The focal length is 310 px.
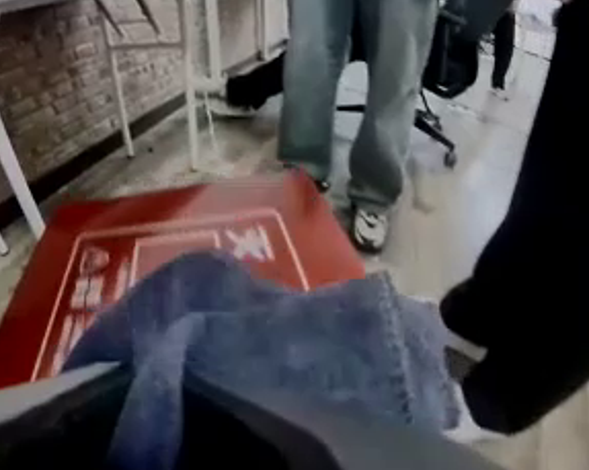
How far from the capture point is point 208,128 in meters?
1.555

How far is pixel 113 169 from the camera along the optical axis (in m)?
1.180

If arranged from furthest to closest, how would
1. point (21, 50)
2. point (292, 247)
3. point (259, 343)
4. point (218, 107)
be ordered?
1. point (218, 107)
2. point (21, 50)
3. point (292, 247)
4. point (259, 343)

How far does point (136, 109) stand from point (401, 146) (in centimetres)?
125.3

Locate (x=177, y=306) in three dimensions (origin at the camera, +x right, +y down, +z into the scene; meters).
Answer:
(-0.042, 0.028, 0.109)

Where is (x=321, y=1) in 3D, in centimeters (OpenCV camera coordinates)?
(10.9, -55.1, 67.8)

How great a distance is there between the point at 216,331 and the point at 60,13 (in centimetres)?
135.5

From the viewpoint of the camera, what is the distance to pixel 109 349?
93mm

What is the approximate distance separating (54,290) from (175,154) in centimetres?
132.0

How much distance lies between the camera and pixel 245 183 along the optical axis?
21.0 centimetres

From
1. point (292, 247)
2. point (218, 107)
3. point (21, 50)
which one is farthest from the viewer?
point (218, 107)

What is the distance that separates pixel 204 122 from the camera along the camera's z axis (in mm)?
1611

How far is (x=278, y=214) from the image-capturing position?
188 millimetres

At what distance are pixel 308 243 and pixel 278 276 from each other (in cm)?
2.8

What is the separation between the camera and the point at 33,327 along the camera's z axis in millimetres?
110

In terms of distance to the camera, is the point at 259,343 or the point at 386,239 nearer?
the point at 259,343

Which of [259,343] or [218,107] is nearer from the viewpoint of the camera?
[259,343]

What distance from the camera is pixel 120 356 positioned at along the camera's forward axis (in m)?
0.093

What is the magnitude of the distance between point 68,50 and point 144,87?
540mm

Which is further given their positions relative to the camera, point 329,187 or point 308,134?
point 329,187

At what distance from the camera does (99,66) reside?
1053 millimetres

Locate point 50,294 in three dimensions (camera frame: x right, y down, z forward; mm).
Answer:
(-122, 35, 125)

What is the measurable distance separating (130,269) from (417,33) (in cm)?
82.2
